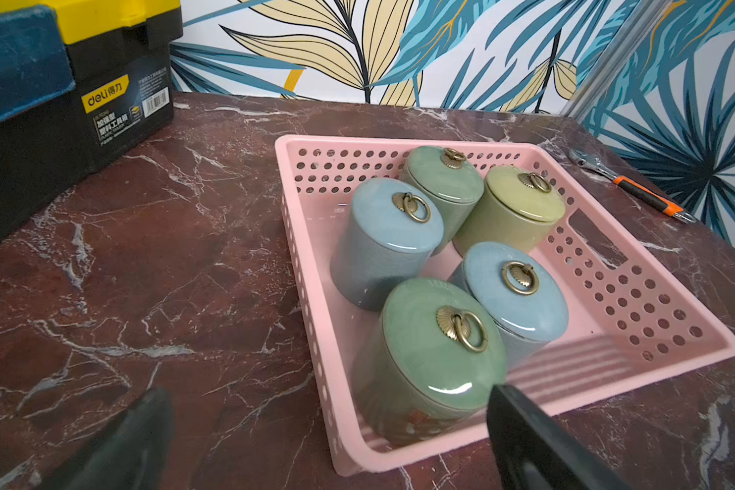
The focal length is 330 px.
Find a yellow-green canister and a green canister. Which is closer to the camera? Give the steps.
Yellow-green canister: at (519, 209), depth ≈ 31.5 cm
Green canister: at (427, 372), depth ≈ 18.6 cm
Compare the depths: 18.6 < 31.5
Closer to the camera: green canister
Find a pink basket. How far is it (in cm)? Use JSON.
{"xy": [645, 333], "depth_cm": 31.8}
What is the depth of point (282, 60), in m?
0.53
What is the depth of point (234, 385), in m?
0.24
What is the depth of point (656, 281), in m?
0.31
